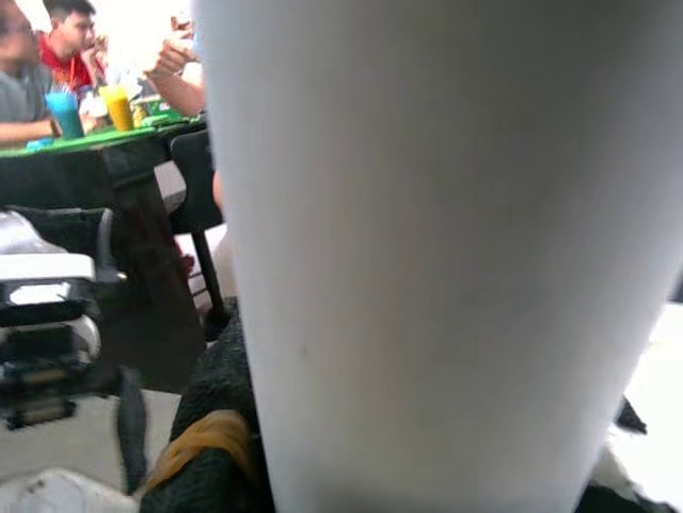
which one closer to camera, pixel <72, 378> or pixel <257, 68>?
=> pixel <257, 68>
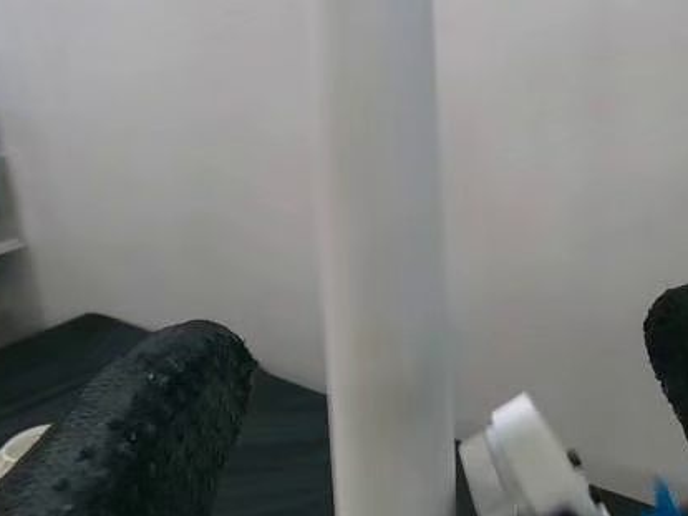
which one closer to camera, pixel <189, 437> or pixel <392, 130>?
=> pixel <189, 437>
